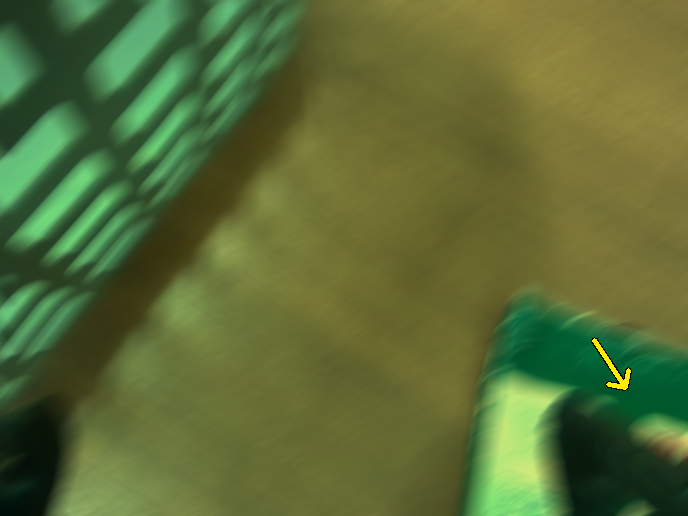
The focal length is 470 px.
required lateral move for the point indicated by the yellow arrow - Right
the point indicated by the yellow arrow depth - 23.7 cm
